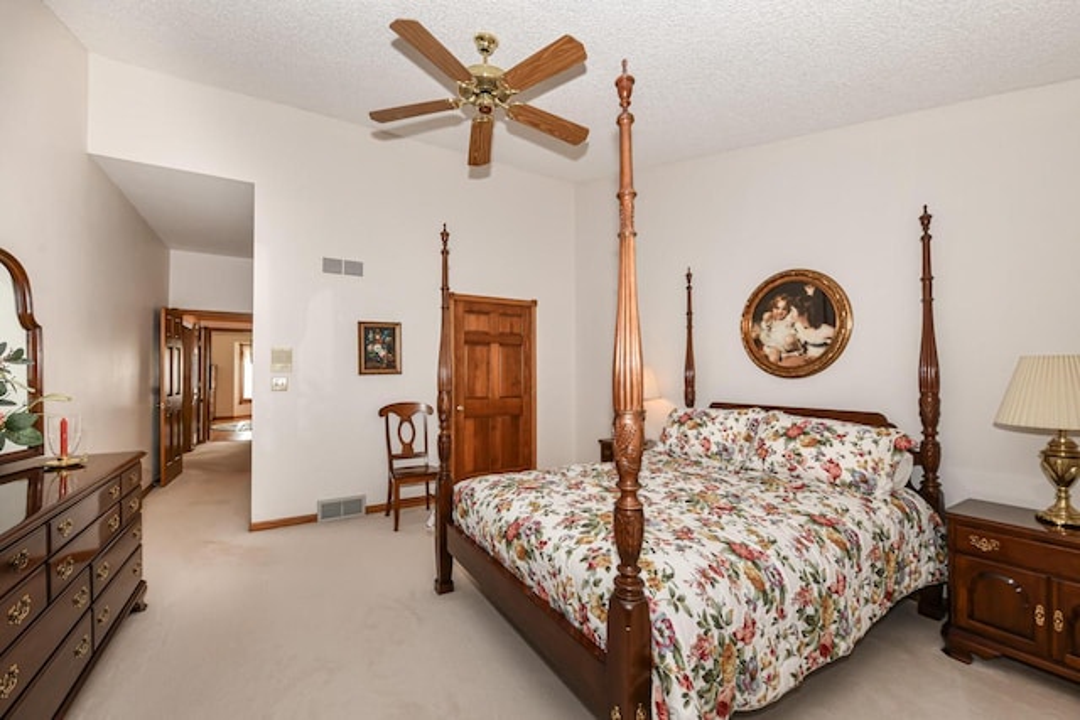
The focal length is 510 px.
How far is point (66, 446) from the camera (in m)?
2.42
